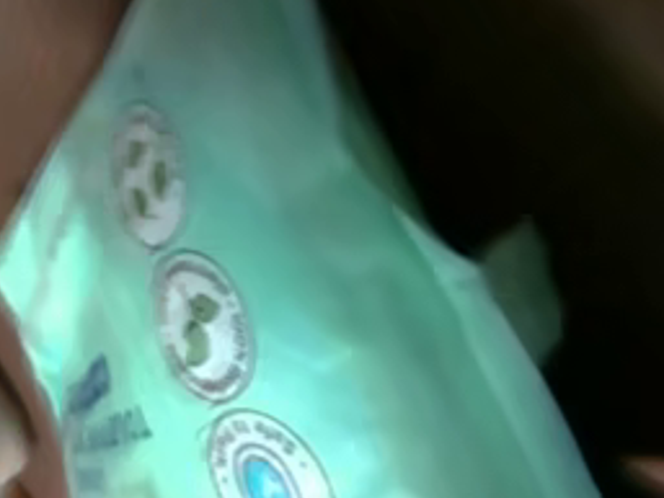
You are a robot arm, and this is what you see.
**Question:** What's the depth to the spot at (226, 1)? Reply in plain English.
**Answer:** In this image, the depth of the spot at (226, 1) is roughly 67 mm.

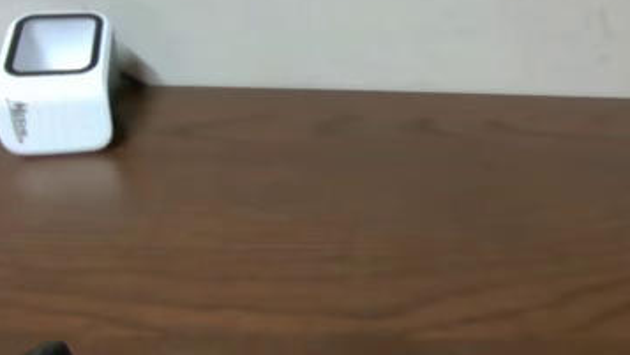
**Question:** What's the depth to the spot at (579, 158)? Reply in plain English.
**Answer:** In this image, the depth of the spot at (579, 158) is roughly 485 mm.

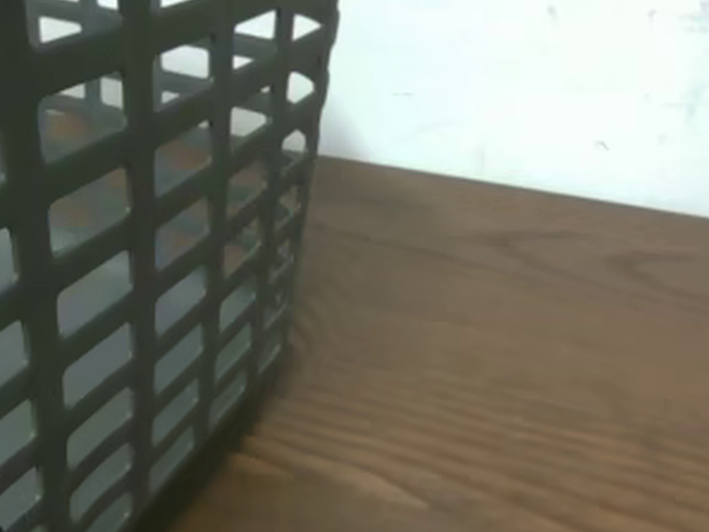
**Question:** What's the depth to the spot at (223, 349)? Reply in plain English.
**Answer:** In this image, the depth of the spot at (223, 349) is roughly 279 mm.

